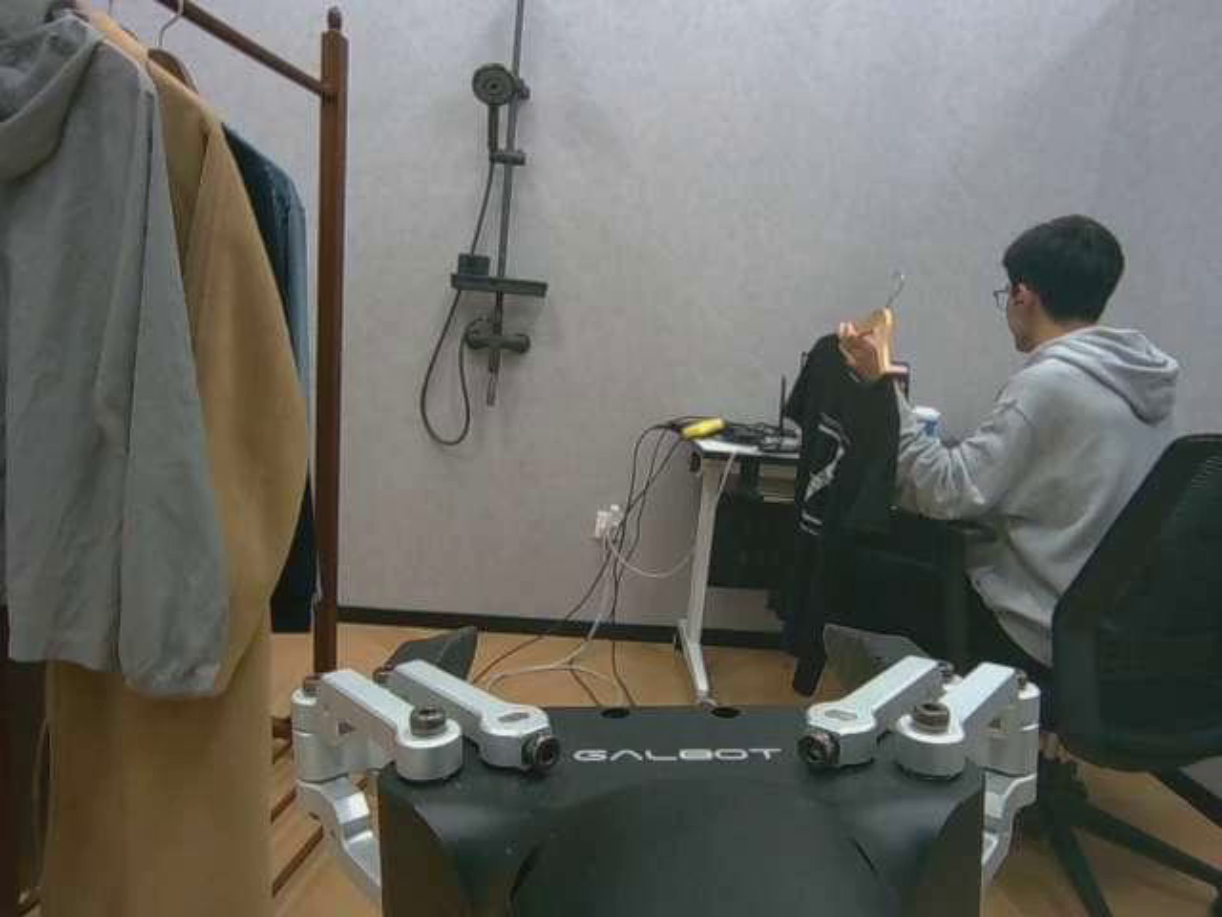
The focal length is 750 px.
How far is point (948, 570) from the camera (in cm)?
142.0
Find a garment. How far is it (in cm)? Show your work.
Location: (111, 524)
Endpoints: (106, 44), (117, 668)
Span in pixels = √((117 − 106)² + (668 − 44)²) = 624 px
Real span ≈ 60.6 cm
Distance = focal length × real span / span in pixels = 750 × 60.6 / 624 = 72.8 cm
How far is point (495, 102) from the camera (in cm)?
200.3
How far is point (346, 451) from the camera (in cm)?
231.2
